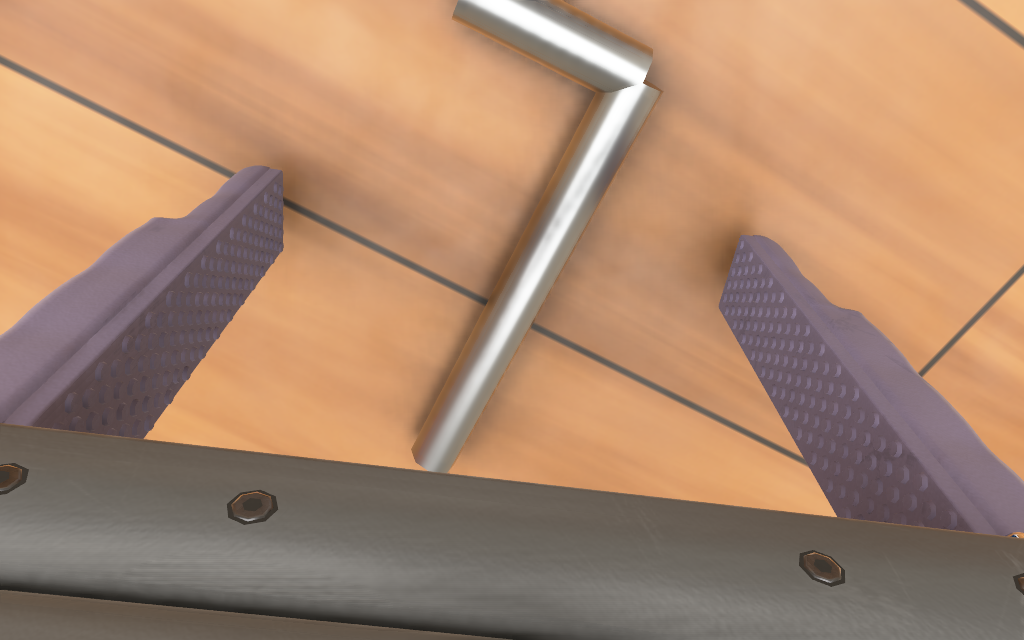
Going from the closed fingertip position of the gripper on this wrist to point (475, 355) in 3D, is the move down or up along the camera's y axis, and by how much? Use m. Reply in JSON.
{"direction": "down", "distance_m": 0.034}

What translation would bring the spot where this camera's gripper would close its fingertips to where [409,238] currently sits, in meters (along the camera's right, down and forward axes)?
(-0.031, -0.002, 0.013)

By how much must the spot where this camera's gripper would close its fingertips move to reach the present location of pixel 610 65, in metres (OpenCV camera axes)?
(0.025, -0.041, -0.026)

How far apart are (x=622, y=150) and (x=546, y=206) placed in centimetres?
2.6

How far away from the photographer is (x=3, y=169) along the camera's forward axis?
20.9 centimetres

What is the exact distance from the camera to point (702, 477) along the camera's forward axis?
0.866ft

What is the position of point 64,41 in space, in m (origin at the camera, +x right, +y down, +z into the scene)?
(-0.120, -0.075, 0.193)

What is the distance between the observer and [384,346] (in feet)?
0.780

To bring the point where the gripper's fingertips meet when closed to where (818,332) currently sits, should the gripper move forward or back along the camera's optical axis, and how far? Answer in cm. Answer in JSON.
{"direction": "back", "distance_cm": 5.3}

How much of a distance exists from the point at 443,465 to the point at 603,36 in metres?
0.143

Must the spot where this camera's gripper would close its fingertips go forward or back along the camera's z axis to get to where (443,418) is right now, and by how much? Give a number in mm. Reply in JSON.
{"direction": "forward", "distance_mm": 27}

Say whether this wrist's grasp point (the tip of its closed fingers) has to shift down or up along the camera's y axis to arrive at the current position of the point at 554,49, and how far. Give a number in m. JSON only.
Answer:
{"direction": "up", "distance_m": 0.045}

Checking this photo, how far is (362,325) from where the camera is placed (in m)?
0.234

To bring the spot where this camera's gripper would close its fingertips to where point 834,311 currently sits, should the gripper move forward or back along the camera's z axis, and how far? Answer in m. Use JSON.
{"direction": "back", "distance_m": 0.043}

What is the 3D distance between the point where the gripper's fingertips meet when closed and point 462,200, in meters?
0.021

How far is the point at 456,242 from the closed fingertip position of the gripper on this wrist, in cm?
2.1

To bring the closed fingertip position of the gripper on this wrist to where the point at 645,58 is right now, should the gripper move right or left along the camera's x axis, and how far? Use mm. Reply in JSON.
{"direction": "right", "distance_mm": 34}

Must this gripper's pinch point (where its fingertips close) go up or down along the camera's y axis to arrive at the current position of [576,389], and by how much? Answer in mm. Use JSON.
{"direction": "down", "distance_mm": 46}

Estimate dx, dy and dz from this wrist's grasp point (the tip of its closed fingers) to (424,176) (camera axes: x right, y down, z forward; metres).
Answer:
(-0.025, -0.019, 0.004)
